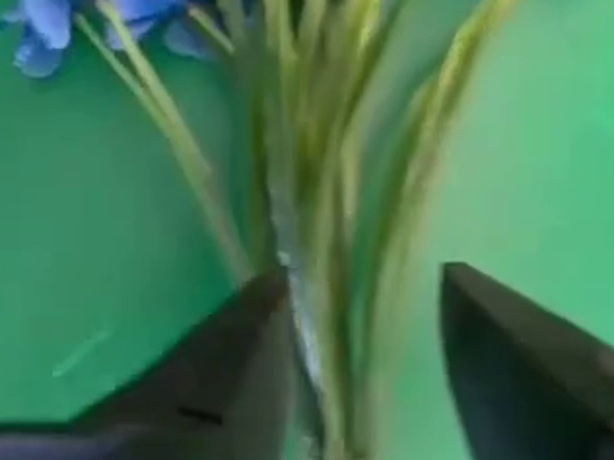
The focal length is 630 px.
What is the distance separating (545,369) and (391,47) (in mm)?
93

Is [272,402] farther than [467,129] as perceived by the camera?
No

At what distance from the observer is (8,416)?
0.142 m

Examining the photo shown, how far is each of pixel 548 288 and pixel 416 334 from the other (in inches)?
1.52

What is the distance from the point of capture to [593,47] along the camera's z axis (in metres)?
0.165

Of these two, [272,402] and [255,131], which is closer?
[272,402]

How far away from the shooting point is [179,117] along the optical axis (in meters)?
0.143

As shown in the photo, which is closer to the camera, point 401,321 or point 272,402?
point 272,402

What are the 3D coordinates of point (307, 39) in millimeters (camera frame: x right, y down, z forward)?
(0, -39, 127)

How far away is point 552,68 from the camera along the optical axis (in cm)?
16.3

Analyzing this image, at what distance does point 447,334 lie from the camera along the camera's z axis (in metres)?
0.104

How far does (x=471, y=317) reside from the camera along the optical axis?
91 mm

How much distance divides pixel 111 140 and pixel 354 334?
7.1 cm

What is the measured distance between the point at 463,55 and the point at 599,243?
60mm

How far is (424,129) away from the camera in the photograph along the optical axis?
14.1cm

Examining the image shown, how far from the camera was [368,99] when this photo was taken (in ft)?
0.465

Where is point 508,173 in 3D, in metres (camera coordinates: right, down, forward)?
(0.050, -0.014, 0.159)

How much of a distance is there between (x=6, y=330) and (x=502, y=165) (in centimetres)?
12.4

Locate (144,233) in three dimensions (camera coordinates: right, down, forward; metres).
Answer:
(-0.038, 0.001, 0.147)

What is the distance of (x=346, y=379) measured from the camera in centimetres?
13.3
